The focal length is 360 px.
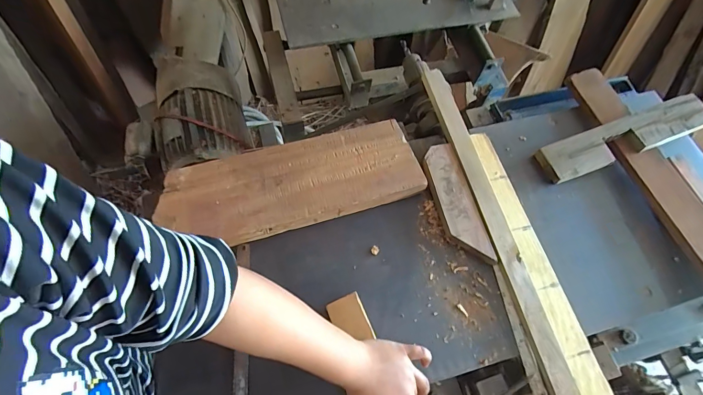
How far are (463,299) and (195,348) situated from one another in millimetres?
406

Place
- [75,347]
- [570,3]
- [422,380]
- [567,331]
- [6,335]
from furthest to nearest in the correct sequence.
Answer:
[570,3] > [567,331] > [422,380] > [75,347] > [6,335]

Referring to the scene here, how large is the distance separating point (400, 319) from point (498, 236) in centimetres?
20.8

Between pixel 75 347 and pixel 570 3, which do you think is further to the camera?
pixel 570 3

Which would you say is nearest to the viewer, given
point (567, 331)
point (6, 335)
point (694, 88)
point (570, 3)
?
point (6, 335)

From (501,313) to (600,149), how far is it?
35.9 cm

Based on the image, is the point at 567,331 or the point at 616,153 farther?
the point at 616,153

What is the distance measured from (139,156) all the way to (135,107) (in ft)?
2.908

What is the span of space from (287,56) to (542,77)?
101.8 centimetres

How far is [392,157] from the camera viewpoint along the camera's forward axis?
628mm

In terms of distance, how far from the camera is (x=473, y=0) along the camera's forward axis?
36.74 inches

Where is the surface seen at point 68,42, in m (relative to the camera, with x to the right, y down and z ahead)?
(-0.937, -0.512, 1.207)

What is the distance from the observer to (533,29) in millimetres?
1316

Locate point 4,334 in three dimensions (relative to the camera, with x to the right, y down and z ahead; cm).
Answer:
(-16.2, 6.3, 16.9)

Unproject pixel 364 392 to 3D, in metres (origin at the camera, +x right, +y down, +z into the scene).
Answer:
(0.016, 0.243, 0.453)

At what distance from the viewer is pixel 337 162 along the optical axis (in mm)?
617

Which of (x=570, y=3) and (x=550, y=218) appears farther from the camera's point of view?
(x=570, y=3)

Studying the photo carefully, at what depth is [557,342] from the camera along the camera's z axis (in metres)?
0.543

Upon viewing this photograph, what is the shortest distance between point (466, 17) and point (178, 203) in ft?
2.699

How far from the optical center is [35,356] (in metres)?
0.183

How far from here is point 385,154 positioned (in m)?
0.630

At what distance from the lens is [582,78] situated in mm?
756

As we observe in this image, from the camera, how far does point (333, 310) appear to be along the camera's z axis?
53.8cm
